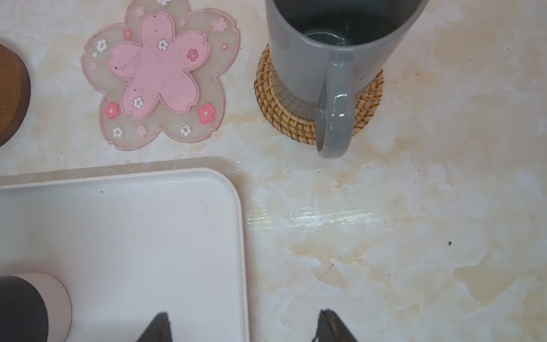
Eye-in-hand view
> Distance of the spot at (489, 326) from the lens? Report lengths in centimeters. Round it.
24
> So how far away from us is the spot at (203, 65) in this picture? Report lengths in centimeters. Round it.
26
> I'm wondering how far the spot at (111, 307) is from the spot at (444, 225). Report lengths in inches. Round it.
11
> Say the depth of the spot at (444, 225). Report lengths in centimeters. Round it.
25
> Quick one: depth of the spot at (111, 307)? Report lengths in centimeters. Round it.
24
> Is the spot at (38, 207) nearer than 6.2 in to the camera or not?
No
